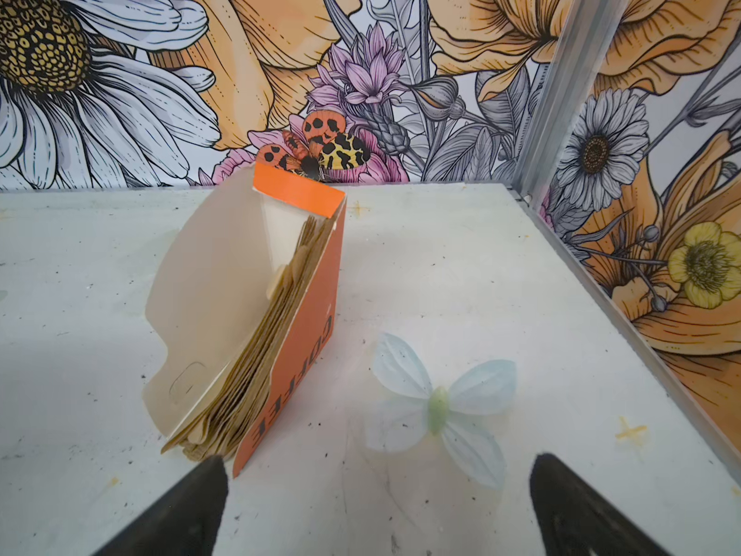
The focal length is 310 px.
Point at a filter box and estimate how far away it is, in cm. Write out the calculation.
Position in the image: (212, 298)
Opposite edges: (167, 437), (313, 181)
Span in the image = sqrt((313 - 167)**2 + (437 - 181)**2) = 295 px
Actual span ~ 16.3 cm
Distance = focal length * actual span / span in the image = 310 * 16.3 / 295 = 17.1 cm
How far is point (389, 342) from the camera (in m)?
0.24
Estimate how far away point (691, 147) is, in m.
0.27
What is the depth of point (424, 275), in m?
0.30
